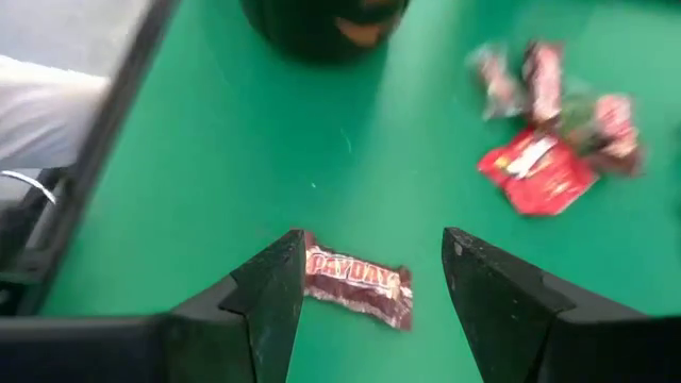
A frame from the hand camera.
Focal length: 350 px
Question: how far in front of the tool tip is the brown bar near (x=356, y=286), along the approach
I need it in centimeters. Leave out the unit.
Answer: 10.2

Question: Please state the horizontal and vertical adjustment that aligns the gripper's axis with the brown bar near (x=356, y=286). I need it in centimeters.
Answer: right 0.2 / down 8.9

